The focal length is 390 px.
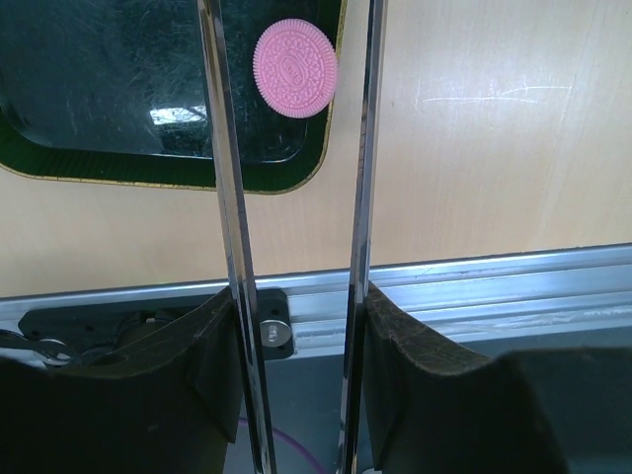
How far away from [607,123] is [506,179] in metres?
0.065

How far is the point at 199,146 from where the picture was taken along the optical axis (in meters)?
0.222

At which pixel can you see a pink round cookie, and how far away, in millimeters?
(295, 68), 184 millimeters

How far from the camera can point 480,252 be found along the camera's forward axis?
0.927 ft

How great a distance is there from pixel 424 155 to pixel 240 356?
6.65 inches

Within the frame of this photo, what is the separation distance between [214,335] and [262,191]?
0.130 m

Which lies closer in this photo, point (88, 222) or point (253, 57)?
point (253, 57)

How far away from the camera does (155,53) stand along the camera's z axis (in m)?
0.194

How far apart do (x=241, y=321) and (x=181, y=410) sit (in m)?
0.053

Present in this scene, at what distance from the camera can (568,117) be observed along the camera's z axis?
0.229m

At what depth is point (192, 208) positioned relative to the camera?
246 millimetres

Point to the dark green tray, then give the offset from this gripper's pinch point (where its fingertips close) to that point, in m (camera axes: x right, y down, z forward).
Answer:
(118, 89), offset (-0.100, -0.097, 0.053)

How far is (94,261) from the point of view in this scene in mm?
264

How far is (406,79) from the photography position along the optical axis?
21.0 centimetres

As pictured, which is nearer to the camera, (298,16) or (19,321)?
(298,16)

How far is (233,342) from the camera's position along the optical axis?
118 mm

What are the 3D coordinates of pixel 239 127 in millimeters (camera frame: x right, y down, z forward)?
(-45, -64, 217)

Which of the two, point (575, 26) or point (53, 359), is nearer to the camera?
point (575, 26)

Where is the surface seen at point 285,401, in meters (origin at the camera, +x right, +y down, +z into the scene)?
(-0.031, 0.150, 0.363)
